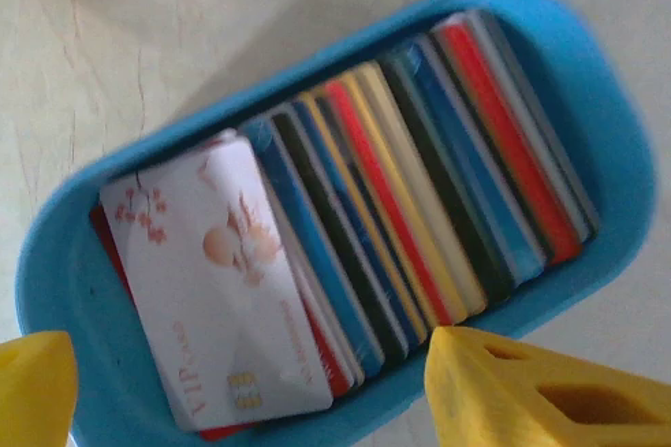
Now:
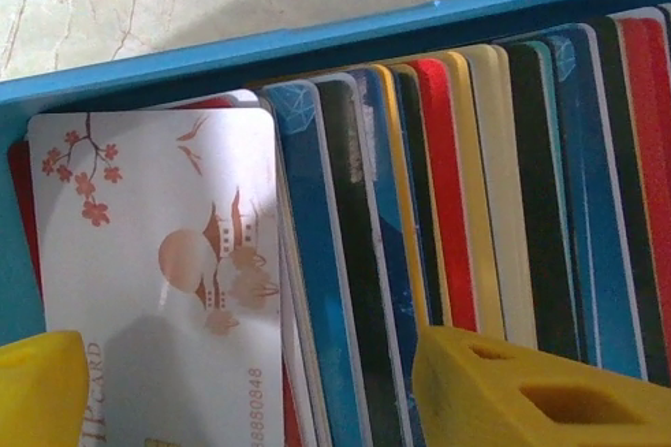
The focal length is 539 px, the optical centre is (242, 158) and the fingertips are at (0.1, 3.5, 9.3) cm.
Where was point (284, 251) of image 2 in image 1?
[278, 219]
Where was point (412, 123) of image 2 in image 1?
[334, 126]
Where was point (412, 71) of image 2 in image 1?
[324, 94]
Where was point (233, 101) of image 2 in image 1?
[223, 140]
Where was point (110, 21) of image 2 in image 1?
[130, 116]
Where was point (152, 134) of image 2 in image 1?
[179, 174]
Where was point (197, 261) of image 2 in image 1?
[228, 244]
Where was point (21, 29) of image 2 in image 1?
[76, 137]
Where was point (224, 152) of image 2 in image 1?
[226, 172]
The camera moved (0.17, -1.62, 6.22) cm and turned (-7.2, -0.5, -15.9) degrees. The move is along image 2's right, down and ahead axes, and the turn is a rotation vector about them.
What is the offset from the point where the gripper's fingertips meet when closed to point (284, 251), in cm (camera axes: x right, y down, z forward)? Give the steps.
Same point in image 1: (278, 219)
Lens distortion: small
Corrected for the turn = (278, 219) rotated by (7.2, 0.5, 15.9) degrees = (274, 160)
Shift in y = 160 - 251 = -91 px
Pixels from centre = 160 - 158 = 2 px
Depth = (focal length * move down - pixels from centre * move ahead) / shift = (539 * (-1.62) - 2 * 6.22) / (-91) = (-873.18 - 12.44) / (-91) = -885.62 / (-91) = 9.7 cm
Right of the camera = (x - centre x) * depth / focal length = (284 - 242) * 9.7 / 539 = 0.8 cm
Down from the camera = (y - centre y) * depth / focal length = (251 - 158) * 9.7 / 539 = 1.7 cm
From the fingertips = (right, down, depth) - fingertips = (0.8, 1.7, 9.7) - (0.1, 3.5, 9.3) = (0.7, -1.8, 0.4) cm
Between the fingers? maybe
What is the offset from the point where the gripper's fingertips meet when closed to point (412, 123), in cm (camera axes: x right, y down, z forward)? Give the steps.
Same point in image 1: (334, 126)
Lens distortion: small
Corrected for the turn = (334, 126) rotated by (7.2, 0.5, 15.9) degrees = (355, 86)
Shift in x = 355 - 412 = -57 px
Pixels from centre = 355 - 242 = 113 px
Depth = (focal length * move right - pixels from centre * move ahead) / shift = (539 * 0.17 - 113 * 6.22) / (-57) = (91.63 - 702.86) / (-57) = -611.23 / (-57) = 10.7 cm
Right of the camera = (x - centre x) * depth / focal length = (412 - 242) * 10.7 / 539 = 3.4 cm
Down from the camera = (y - centre y) * depth / focal length = (123 - 158) * 10.7 / 539 = -0.7 cm
From the fingertips = (right, down, depth) - fingertips = (3.4, -0.7, 10.7) - (0.1, 3.5, 9.3) = (3.3, -4.2, 1.4) cm
Between the fingers? no
